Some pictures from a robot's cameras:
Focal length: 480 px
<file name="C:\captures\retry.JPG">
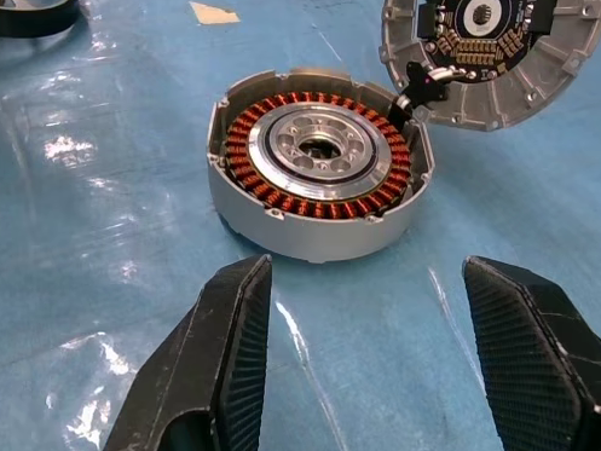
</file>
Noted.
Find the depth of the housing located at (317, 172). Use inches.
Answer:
7.4 inches
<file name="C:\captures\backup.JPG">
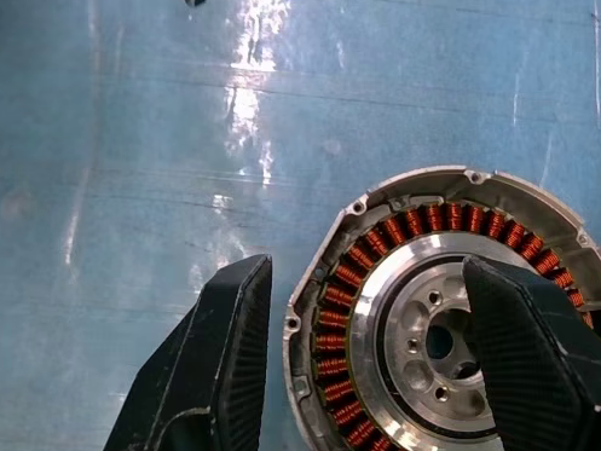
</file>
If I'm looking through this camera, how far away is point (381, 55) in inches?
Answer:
7.3 inches
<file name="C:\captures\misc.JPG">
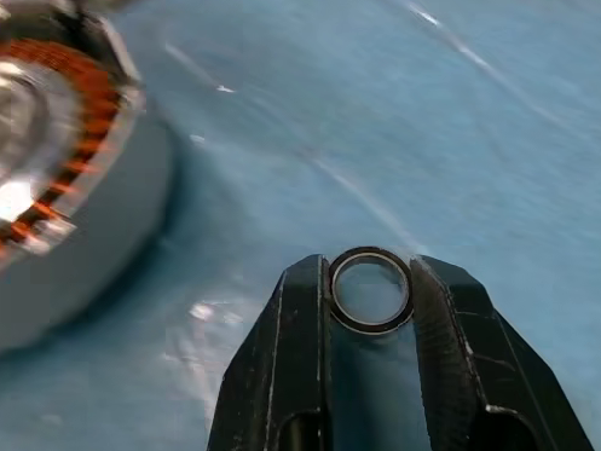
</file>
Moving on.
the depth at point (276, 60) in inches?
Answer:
6.6 inches
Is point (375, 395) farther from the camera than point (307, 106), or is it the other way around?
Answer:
point (307, 106)
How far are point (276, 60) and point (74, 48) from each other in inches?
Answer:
2.6 inches
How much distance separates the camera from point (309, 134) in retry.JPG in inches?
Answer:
8.0 inches
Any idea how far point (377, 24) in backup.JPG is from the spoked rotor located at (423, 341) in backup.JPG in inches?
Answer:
4.9 inches
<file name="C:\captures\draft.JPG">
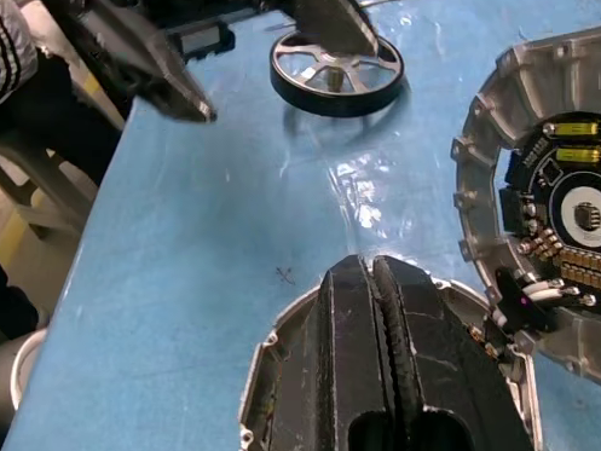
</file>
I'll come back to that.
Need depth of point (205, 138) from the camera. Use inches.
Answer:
13.1 inches
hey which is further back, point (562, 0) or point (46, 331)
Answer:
point (562, 0)
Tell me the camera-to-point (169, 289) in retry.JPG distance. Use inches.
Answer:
7.2 inches
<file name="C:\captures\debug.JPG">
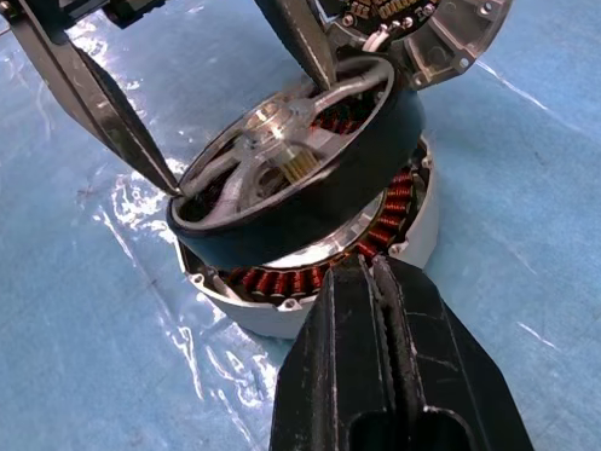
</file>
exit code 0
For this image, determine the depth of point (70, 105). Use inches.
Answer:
5.8 inches
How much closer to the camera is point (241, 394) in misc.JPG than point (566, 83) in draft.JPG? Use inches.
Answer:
1.9 inches
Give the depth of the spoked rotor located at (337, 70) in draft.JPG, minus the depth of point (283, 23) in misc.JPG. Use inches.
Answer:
5.3 inches
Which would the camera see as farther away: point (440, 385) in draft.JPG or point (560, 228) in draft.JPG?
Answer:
point (560, 228) in draft.JPG
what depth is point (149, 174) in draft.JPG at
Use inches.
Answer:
12.7 inches
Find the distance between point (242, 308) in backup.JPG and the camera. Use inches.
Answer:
3.0 inches
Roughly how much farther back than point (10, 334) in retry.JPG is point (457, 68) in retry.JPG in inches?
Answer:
1.6 inches
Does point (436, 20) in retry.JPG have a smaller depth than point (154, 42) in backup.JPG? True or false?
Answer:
false
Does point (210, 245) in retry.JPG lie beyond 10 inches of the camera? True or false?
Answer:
false
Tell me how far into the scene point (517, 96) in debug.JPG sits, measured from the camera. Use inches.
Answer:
8.4 inches
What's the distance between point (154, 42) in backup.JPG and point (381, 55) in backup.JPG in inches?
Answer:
3.4 inches
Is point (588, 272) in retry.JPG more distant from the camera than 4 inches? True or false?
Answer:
true
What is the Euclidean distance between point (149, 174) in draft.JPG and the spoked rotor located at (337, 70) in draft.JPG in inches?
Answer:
5.6 inches
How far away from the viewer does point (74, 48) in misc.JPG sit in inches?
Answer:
5.0 inches
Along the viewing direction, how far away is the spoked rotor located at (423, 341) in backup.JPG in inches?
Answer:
5.2 inches
